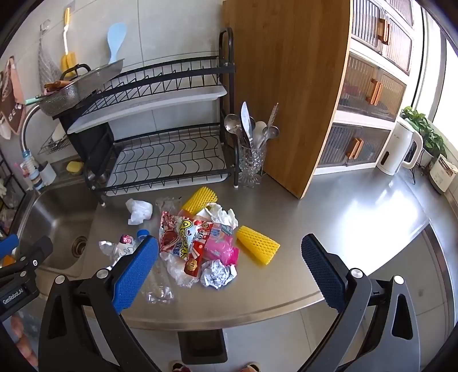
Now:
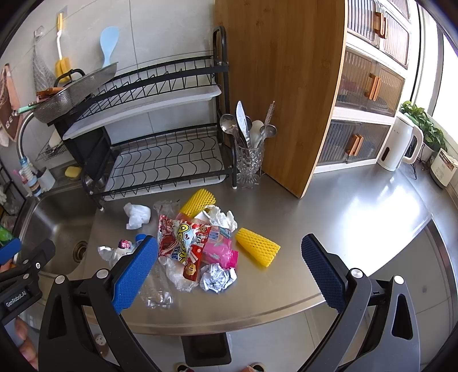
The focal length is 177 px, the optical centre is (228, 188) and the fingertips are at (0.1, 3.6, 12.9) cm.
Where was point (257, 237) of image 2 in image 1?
[257, 235]
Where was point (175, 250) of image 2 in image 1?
[176, 246]
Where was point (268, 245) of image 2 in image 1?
[268, 243]
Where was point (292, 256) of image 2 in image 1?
[292, 254]
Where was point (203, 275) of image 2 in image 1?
[204, 271]
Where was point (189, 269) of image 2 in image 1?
[190, 265]
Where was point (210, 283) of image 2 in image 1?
[211, 279]
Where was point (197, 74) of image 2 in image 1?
[203, 74]
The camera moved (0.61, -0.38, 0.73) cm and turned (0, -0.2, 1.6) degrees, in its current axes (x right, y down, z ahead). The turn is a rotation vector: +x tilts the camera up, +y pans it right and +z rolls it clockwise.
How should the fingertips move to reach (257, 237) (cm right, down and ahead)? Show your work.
Match in image 1: (257, 235)
Lens distortion: small
Corrected for the turn = (257, 235) rotated by (0, 0.2, -1.6) degrees = (259, 234)
Parallax in y = 234 - 237 = -3 px, too small to triangulate
Depth by eye ≈ 33.3 cm
Right of the camera ≈ 5.6 cm
Down from the camera ≈ 9.7 cm
Offset = (right, down, depth) - fingertips = (5.6, 9.7, 33.3) - (0.1, 3.6, 12.9) = (5.5, 6.1, 20.4) cm
If I closed now, would that point be between the fingertips? no
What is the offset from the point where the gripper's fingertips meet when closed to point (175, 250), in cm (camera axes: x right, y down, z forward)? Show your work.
Match in image 1: (176, 246)
Lens distortion: small
Corrected for the turn = (176, 246) rotated by (0, 0.2, -1.6) degrees = (178, 247)
Parallax in x = 178 - 175 = 3 px, too small to triangulate
Depth by eye ≈ 31.1 cm
Right of the camera ≈ -10.1 cm
Down from the camera ≈ 11.9 cm
Offset = (right, down, depth) - fingertips = (-10.1, 11.9, 31.1) - (0.1, 3.6, 12.9) = (-10.2, 8.3, 18.2) cm
If I closed now, would that point be between the fingertips? no
